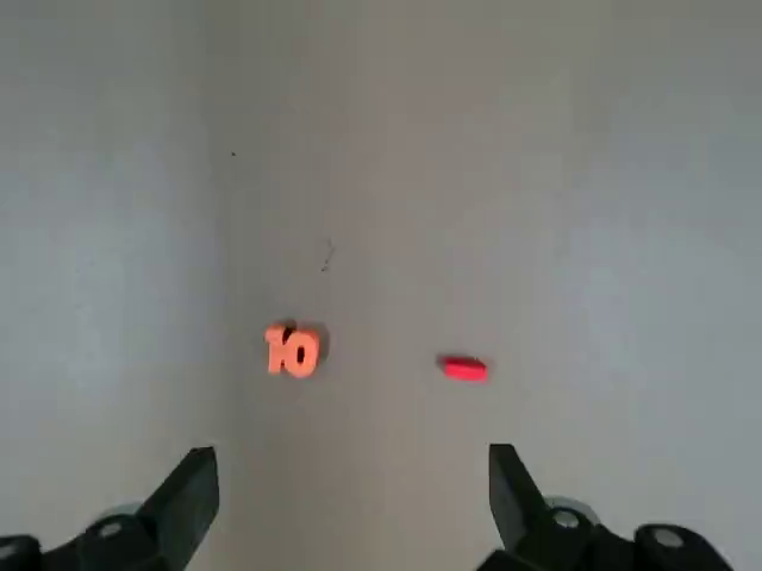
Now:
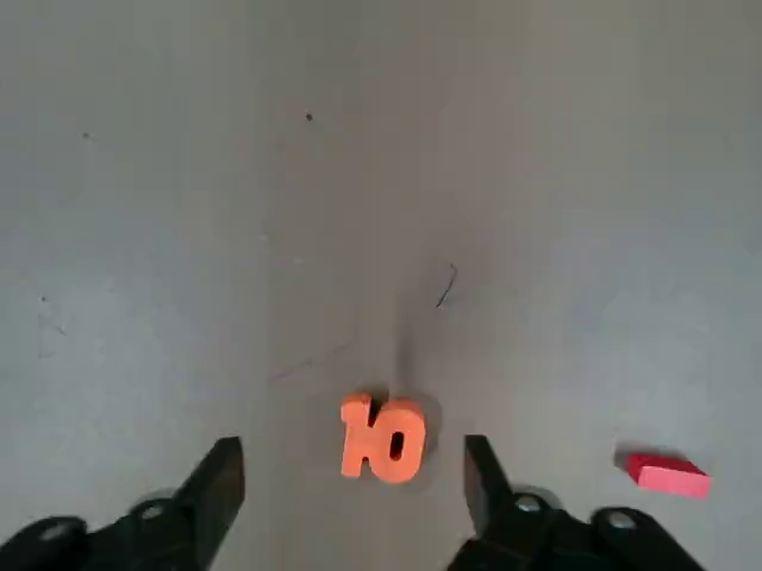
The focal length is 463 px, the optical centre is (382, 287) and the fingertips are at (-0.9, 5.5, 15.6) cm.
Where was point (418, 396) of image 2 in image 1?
[314, 325]
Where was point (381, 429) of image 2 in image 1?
[290, 345]
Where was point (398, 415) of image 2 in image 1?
[300, 337]
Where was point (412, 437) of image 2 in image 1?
[309, 349]
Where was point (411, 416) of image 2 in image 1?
[308, 338]
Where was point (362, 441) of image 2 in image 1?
[279, 353]
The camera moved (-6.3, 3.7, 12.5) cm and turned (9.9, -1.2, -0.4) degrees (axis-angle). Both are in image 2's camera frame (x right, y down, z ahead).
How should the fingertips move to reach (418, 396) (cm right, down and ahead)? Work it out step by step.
Match in image 1: (314, 325)
Lens distortion: small
Without the rotation = (314, 325) rotated by (-9.9, 1.2, 0.4) degrees = (321, 407)
Shift in x = 321 - 418 = -97 px
Pixels from centre = 321 - 382 = -61 px
Depth = (focal length * move right - pixels from centre * move ahead) / shift = (463 * (-6.3) - (-61) * 12.5) / (-97) = (-2916.9 - (-762.5)) / (-97) = -2154.4 / (-97) = 22.2 cm
Right of the camera = (x - centre x) * depth / focal length = (418 - 382) * 22.2 / 463 = 1.7 cm
Down from the camera = (y - centre y) * depth / focal length = (396 - 287) * 22.2 / 463 = 5.2 cm
From the fingertips = (right, down, depth) - fingertips = (1.7, 5.2, 22.2) - (-0.9, 5.5, 15.6) = (2.6, -0.3, 6.6) cm
Would closing now pinch that exact spot? no
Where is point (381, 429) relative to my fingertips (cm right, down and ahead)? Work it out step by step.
Match in image 1: (290, 345)
Lens distortion: small
Without the rotation = (290, 345) rotated by (-9.9, 1.2, 0.4) degrees = (296, 428)
Shift in x = 296 - 381 = -85 px
Pixels from centre = 296 - 382 = -86 px
Depth = (focal length * move right - pixels from centre * move ahead) / shift = (463 * (-6.3) - (-86) * 12.5) / (-85) = (-2916.9 - (-1075)) / (-85) = -1841.9 / (-85) = 21.7 cm
Right of the camera = (x - centre x) * depth / focal length = (381 - 382) * 21.7 / 463 = 0.0 cm
Down from the camera = (y - centre y) * depth / focal length = (429 - 287) * 21.7 / 463 = 6.7 cm
From the fingertips = (right, down, depth) - fingertips = (0.0, 6.7, 21.7) - (-0.9, 5.5, 15.6) = (0.9, 1.2, 6.1) cm
Would closing now pinch that exact spot? no
